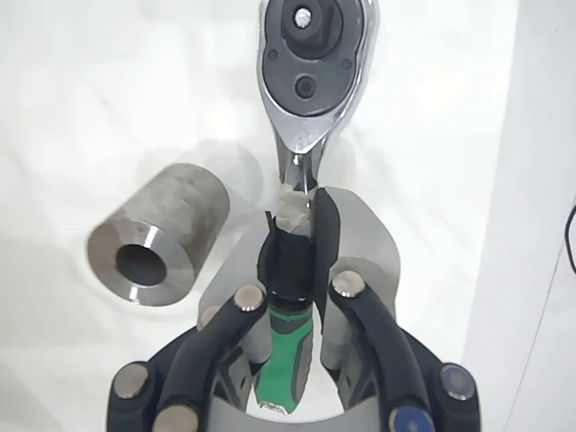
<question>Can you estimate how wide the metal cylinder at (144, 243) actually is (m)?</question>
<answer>0.034 meters.</answer>
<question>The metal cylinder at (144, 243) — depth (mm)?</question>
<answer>102 millimeters.</answer>
